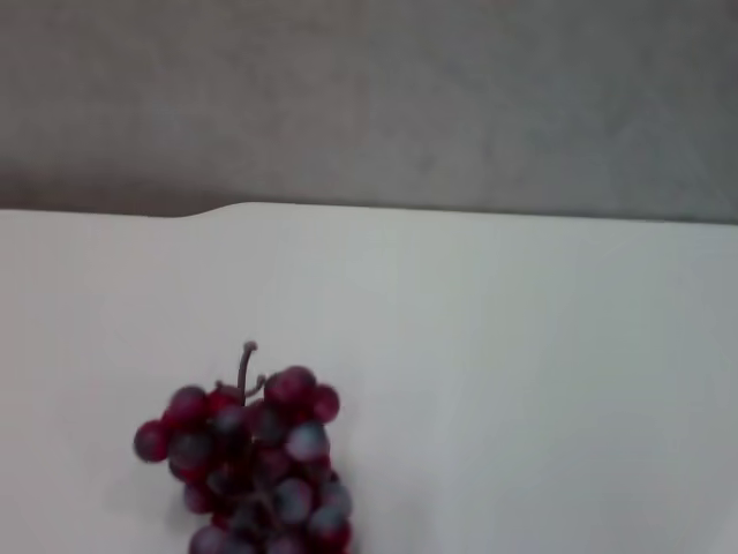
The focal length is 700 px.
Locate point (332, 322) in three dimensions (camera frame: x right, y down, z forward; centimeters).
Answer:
(-2.8, 2.8, 43.8)

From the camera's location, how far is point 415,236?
504mm

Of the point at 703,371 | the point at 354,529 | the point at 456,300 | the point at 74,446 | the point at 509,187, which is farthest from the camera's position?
the point at 509,187

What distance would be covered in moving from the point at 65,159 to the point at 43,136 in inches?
0.86

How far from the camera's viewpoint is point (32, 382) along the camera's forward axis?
1.312ft

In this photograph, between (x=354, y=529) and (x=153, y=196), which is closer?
(x=354, y=529)

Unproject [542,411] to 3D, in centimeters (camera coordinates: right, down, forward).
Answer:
(9.2, 7.4, 38.8)

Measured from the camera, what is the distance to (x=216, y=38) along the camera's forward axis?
0.443 meters

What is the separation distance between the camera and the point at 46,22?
45.1cm

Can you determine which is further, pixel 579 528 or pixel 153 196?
pixel 153 196

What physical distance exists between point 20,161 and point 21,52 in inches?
3.73

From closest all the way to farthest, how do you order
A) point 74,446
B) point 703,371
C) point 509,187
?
point 74,446, point 703,371, point 509,187

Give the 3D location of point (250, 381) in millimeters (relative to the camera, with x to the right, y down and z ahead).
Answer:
(-72, 59, 402)

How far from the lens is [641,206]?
0.499m

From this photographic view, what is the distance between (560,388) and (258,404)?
0.184 m

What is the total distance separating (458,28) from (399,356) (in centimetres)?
19.9

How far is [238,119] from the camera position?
483 mm

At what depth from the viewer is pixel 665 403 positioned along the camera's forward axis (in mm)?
394

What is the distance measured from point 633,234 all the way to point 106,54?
1.254ft

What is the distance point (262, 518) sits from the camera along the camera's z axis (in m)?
0.301

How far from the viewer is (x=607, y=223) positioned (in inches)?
20.33

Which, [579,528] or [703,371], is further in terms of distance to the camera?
[703,371]

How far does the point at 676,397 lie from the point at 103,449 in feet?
1.028
